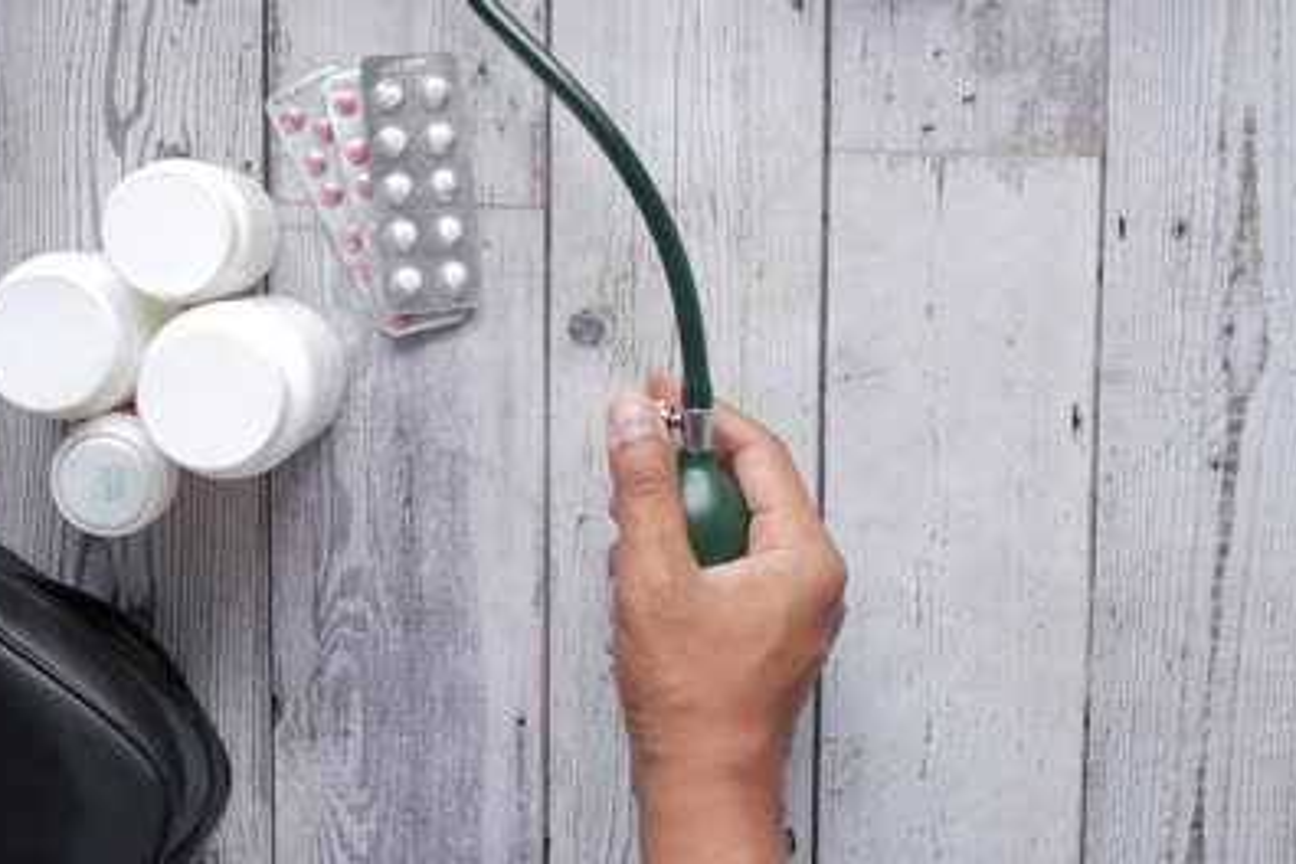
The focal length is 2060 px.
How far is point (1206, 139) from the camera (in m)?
0.74
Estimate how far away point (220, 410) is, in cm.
68.8
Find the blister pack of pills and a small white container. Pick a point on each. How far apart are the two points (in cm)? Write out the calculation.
Blister pack of pills: pixel (338, 184), depth ≈ 74.6 cm
Small white container: pixel (240, 384), depth ≈ 68.9 cm
Difference in the image plane ≈ 7.8 cm
Depth difference = 74.6 − 68.9 = 5.7 cm
Distance = √(difference in the image plane² + depth difference²) = √(7.8² + 5.7²) = 9.7 cm
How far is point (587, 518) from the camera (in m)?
0.76
